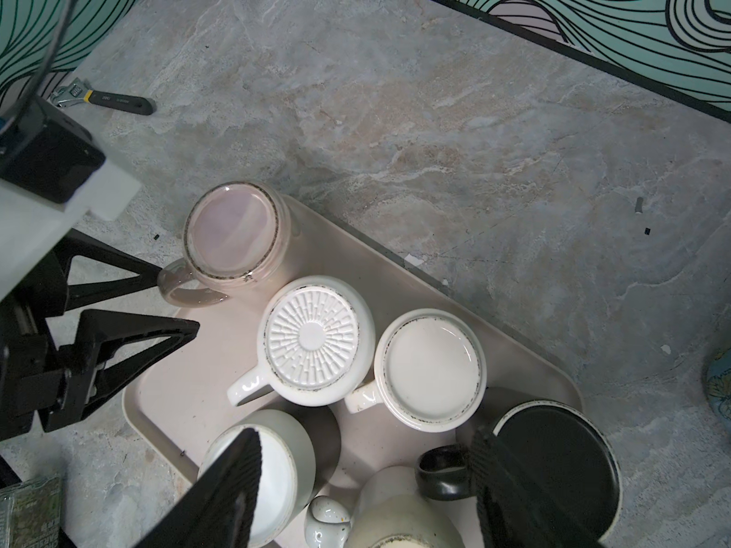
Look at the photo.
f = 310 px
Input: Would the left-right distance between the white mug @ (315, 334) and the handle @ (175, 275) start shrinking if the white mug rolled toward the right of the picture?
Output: No.
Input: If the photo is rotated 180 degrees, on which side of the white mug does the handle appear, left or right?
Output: Right.
